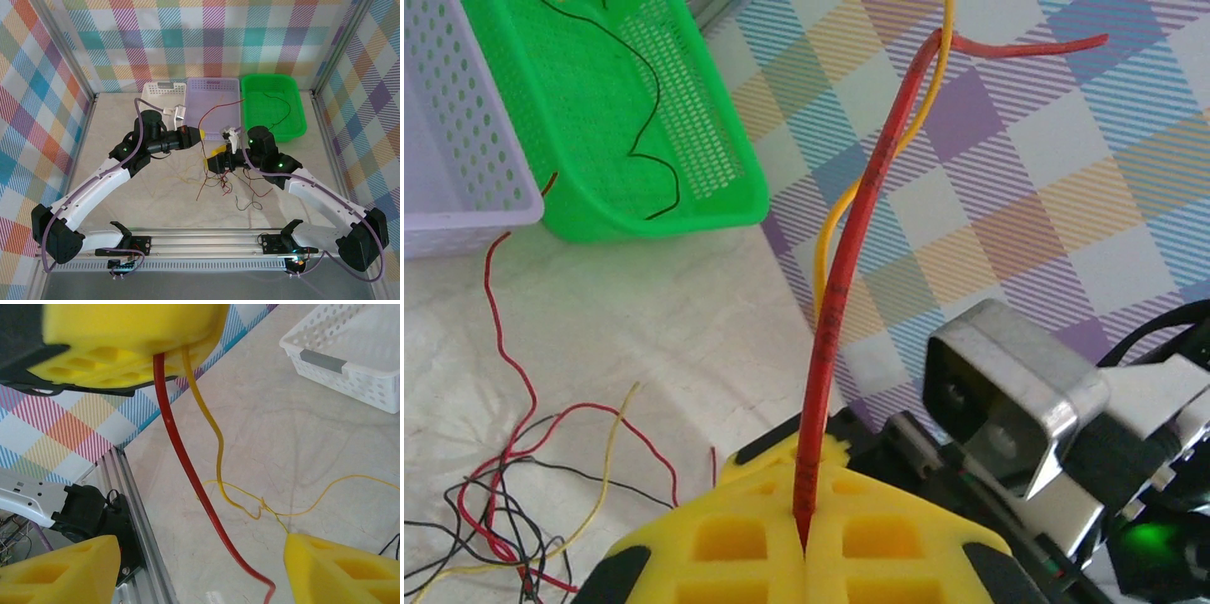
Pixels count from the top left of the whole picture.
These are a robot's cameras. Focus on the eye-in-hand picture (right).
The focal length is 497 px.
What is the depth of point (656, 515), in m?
0.411
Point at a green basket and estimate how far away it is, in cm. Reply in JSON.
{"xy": [606, 220], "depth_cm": 37.0}
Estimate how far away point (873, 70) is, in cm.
67.4
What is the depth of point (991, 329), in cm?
13.2
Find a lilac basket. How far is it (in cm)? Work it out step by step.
Pixel: (467, 196)
Opposite edges: (473, 34), (473, 248)
Apparent size = 248 − 34 = 214 px
Physical size ≈ 15.1 cm
Distance = focal length × physical size ÷ apparent size = 497 × 15.1 ÷ 214 = 35.1 cm
